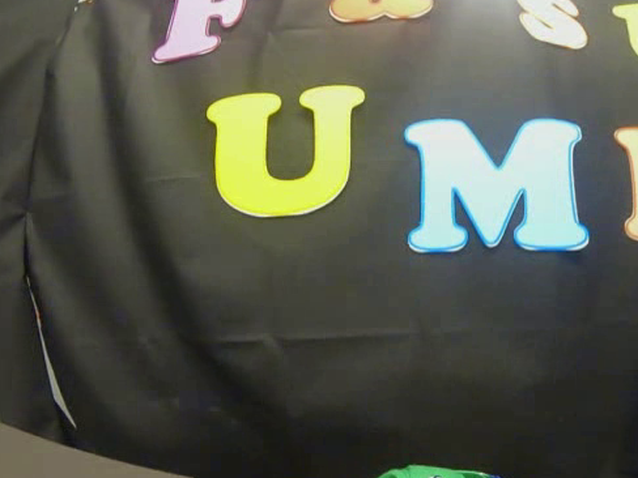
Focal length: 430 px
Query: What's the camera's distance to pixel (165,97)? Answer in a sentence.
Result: Along the camera's viewing axis, pixel (165,97) is 90.7 centimeters out.
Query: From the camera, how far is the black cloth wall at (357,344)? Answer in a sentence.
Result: The depth of the black cloth wall at (357,344) is 83.2 centimeters.
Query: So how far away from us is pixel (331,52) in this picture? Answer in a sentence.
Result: In this image, the depth of pixel (331,52) is roughly 86.7 centimeters.
